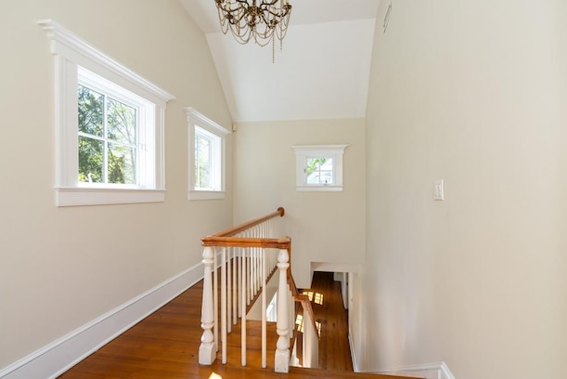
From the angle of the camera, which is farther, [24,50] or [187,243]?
[187,243]

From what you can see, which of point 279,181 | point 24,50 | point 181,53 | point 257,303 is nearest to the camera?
point 24,50

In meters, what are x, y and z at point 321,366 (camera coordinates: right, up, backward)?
(0.75, -3.50, -4.98)

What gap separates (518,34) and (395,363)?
2.54 meters

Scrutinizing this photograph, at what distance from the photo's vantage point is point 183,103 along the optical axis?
2.91 meters

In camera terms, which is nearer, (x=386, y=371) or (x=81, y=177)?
(x=81, y=177)

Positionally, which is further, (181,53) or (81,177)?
(181,53)

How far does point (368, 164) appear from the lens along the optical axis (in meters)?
3.94

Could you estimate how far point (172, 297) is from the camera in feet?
8.95

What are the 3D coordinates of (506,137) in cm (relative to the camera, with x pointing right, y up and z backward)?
(84, 19, -95)

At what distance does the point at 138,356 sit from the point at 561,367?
222 centimetres

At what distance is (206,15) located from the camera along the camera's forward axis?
3.07 meters

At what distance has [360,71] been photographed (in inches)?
146

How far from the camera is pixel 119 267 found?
2047 mm

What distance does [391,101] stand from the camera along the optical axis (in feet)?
8.21

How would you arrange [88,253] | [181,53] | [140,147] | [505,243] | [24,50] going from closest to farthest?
[505,243] → [24,50] → [88,253] → [140,147] → [181,53]

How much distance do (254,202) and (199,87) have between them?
2.11m

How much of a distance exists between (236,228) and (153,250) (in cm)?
100

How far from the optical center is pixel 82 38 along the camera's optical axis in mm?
1686

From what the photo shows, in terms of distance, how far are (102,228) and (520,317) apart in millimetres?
2434

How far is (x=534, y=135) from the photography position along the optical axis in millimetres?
833

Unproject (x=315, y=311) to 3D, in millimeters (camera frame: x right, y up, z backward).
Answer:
(885, -3340, -6868)

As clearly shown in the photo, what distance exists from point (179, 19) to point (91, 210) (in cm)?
235
